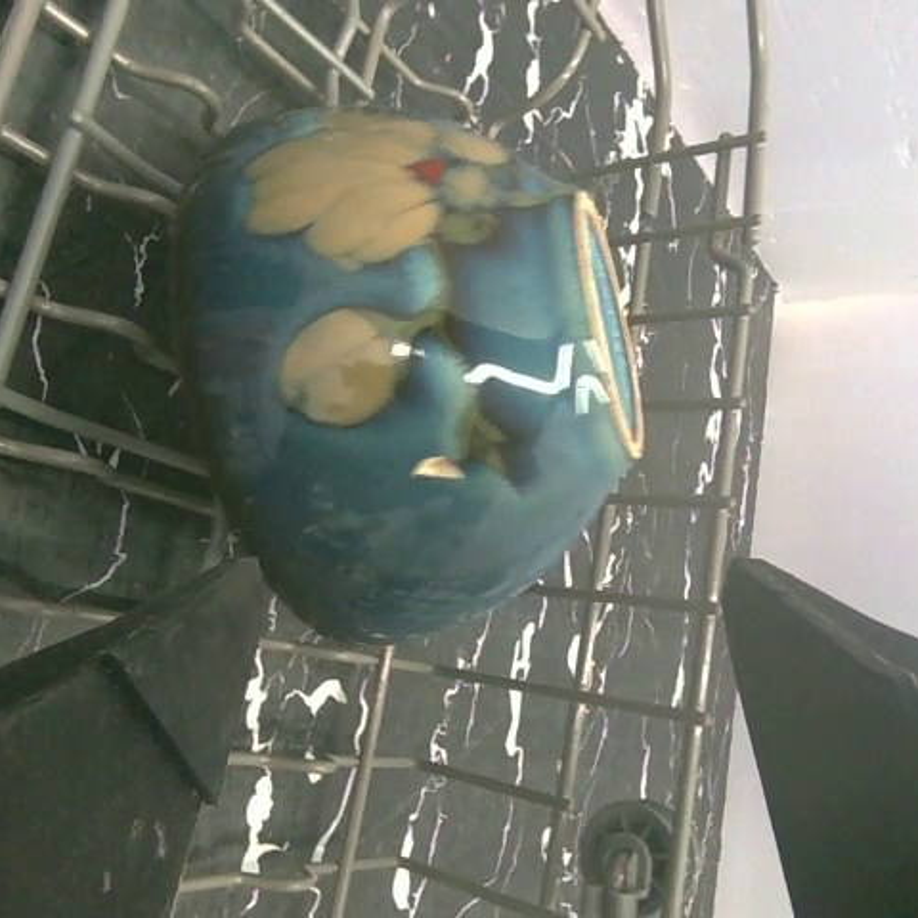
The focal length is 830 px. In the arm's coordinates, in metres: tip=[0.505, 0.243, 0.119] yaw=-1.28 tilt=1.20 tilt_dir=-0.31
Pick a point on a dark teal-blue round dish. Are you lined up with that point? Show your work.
Dark teal-blue round dish: at (408, 354)
Where the gripper would land, going straight down: (492, 573)
Gap right in the picture ≈ -0.025 m
Gap up in the picture ≈ 0.037 m
Picture right, in the arm's axes = (cos(yaw), sin(yaw)) = (cos(-1.28), sin(-1.28)) = (0.287, -0.958)
Picture up, in the arm's axes = (-sin(yaw), cos(yaw)) = (0.958, 0.287)
Move = gap right * picture right + gap up * picture up = -0.025 * (0.287, -0.958) + 0.037 * (0.958, 0.287) = (0.028, 0.035) m
New position = tip + move = (0.505, 0.243) + (0.028, 0.035) = (0.533, 0.278) m
Length of the move = sqrt(0.028^2 + 0.035^2) = 0.045 m
Lined up (within 0.02 m)? 0.045 >= 0.02, so no
